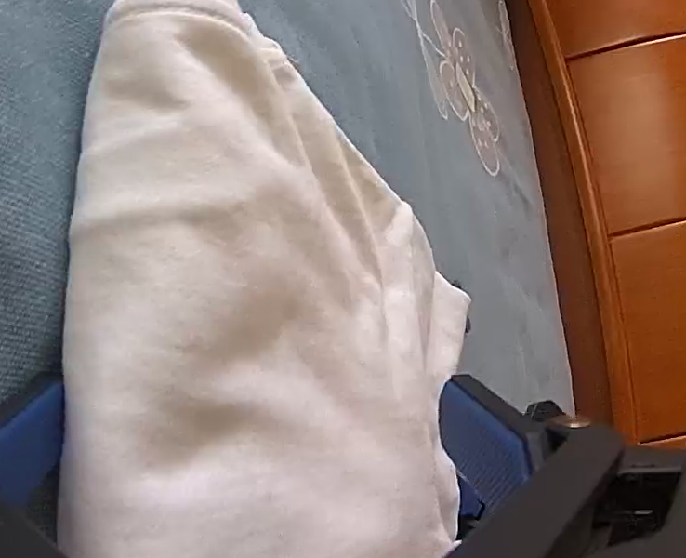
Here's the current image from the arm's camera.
Query: farther from camera: the surface at (134,455) or the surface at (302,322)?
Result: the surface at (302,322)
Query: distance from camera to the surface at (72,325)?
Result: approximately 0.132 m
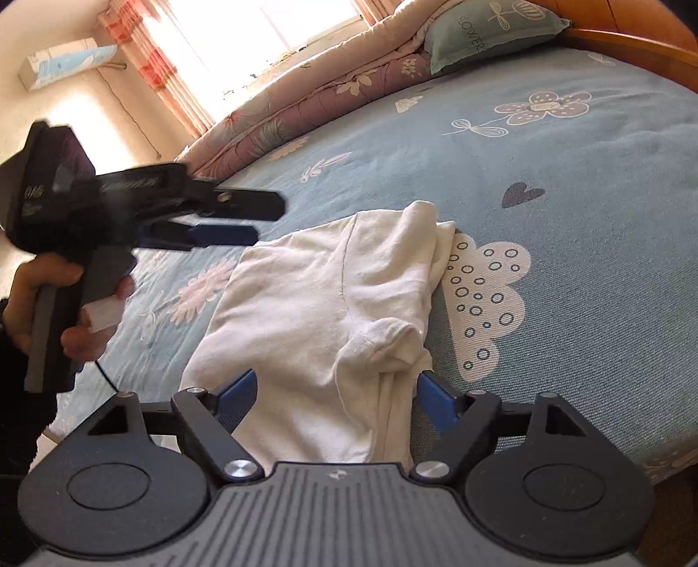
Query: farther from camera: the surface at (284,387) or the surface at (89,405)?
Result: the surface at (89,405)
Query: distance from camera to the surface at (303,199)?
Result: approximately 0.496 m
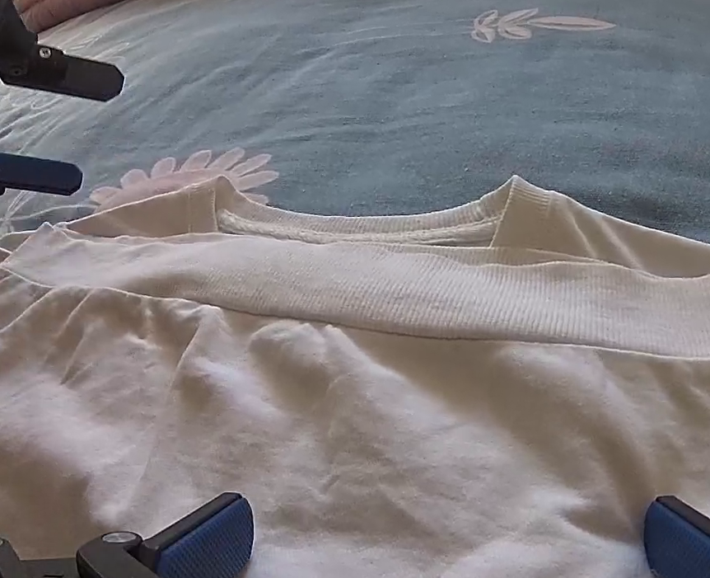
Query: farther from camera: the surface at (288,178) or the surface at (29,301)?
Result: the surface at (288,178)
Query: distance from camera to the surface at (267,59)?
Result: approximately 0.498 m
